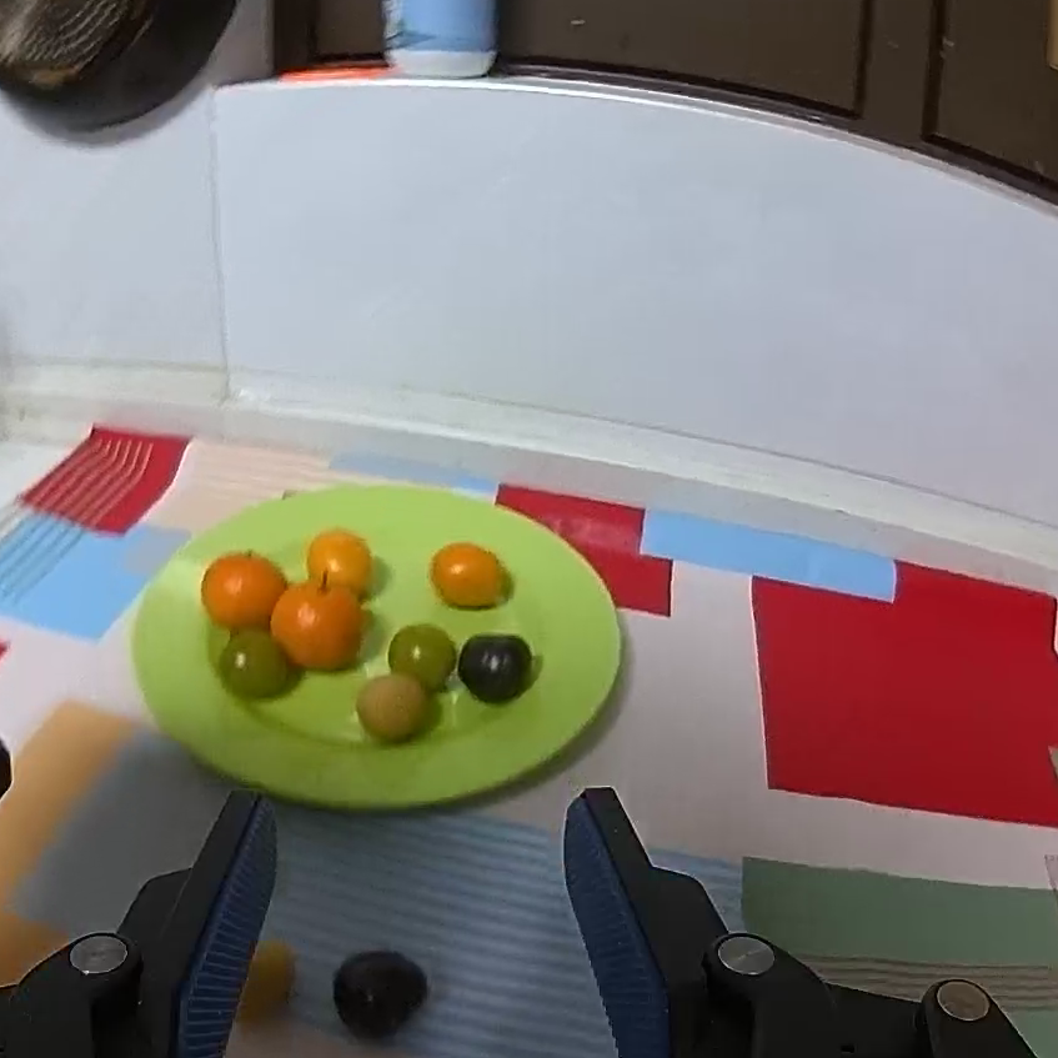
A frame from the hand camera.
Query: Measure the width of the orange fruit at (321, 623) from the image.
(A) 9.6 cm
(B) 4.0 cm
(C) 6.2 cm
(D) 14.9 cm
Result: B
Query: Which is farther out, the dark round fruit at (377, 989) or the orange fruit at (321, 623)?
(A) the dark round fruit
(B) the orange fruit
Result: B
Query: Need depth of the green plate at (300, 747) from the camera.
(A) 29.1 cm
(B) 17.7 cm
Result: A
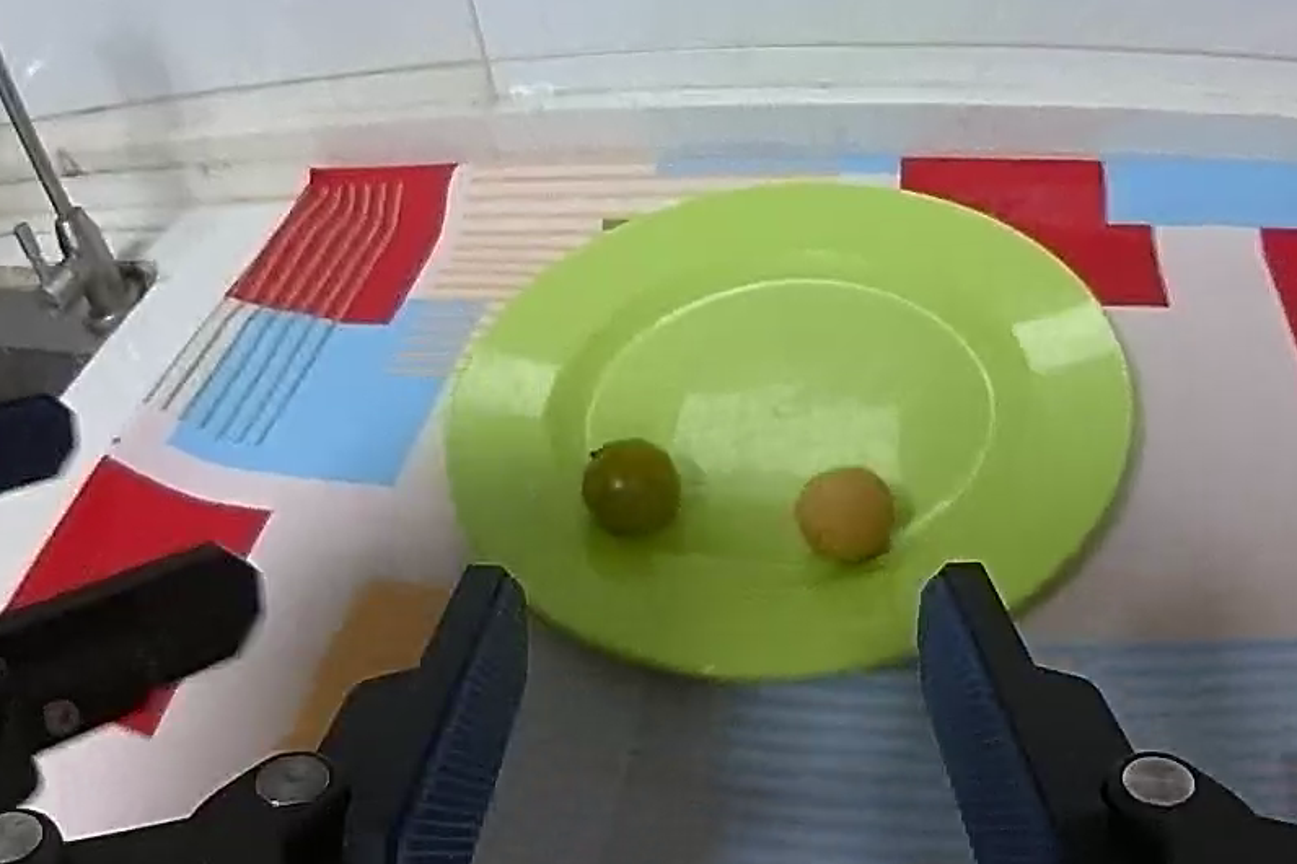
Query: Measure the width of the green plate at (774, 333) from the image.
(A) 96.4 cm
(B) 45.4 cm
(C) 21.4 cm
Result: C
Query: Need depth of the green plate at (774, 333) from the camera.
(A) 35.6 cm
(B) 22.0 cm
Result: A
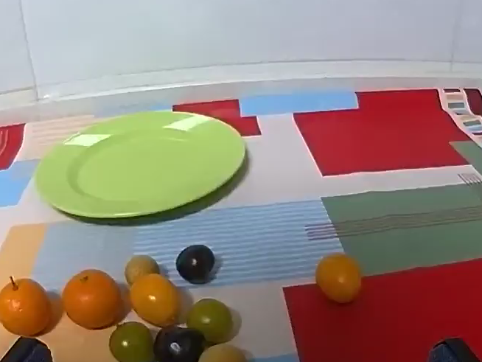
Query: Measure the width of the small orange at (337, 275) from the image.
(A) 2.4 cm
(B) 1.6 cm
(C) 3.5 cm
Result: C
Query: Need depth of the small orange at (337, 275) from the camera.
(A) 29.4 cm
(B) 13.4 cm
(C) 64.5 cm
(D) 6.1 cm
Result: A
